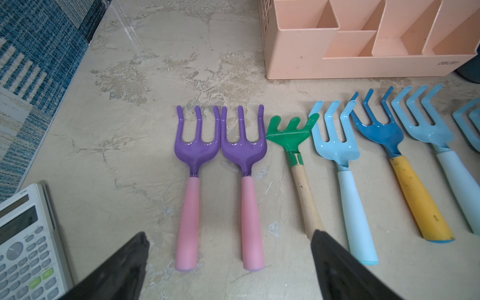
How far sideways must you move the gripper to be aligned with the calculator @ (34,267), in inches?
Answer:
From here, 9.3 in left.
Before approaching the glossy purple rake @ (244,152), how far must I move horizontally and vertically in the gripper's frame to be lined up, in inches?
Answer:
You'd move 0.6 in right and 1.4 in down.
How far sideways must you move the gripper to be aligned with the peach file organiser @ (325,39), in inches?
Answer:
From here, 5.2 in right.
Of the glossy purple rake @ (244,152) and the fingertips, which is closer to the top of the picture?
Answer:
The glossy purple rake @ (244,152) is closer to the top edge than the fingertips.
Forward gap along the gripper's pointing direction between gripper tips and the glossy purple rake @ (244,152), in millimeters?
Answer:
Still 163 mm.
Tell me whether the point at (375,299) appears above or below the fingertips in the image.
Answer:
The point at (375,299) appears below the fingertips in the image.
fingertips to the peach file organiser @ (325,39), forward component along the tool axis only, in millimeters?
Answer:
Around 214 mm forward.
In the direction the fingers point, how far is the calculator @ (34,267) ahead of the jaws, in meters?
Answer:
The calculator @ (34,267): 0.054 m.
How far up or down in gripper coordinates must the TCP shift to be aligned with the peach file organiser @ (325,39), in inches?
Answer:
Go 4.2 in up.
